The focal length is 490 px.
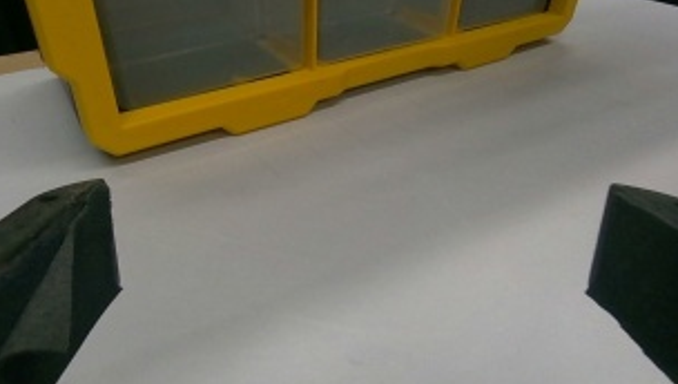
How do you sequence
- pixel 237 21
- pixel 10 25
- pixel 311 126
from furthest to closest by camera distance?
pixel 10 25
pixel 311 126
pixel 237 21

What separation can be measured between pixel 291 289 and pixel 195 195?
3.06 inches

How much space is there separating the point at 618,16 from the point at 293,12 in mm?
390

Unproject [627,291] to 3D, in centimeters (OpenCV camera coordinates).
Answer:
(5.0, 1.7, 8.8)

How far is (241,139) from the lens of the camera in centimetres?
28.2

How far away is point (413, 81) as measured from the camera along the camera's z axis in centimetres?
35.7

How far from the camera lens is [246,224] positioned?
22.2 cm

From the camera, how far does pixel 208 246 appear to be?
0.209 meters

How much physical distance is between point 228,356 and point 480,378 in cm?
8.5

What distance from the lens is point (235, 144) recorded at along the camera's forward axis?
278mm

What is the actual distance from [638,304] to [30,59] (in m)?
0.429

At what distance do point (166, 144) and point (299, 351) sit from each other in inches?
6.26

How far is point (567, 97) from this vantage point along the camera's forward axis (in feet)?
1.141

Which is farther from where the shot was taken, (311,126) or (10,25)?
(10,25)

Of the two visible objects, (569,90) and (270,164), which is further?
(569,90)

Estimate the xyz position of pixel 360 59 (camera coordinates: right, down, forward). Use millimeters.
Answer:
(14, -89, 323)

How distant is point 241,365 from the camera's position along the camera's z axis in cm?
16.4

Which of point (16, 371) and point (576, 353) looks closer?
point (16, 371)

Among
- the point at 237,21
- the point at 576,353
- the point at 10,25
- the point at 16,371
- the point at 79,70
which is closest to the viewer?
the point at 16,371

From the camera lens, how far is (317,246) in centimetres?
21.3

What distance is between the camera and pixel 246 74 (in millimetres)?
279

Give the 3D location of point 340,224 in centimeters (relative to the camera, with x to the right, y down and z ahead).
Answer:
(0.0, 1.5, 22.6)

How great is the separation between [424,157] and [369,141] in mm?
34
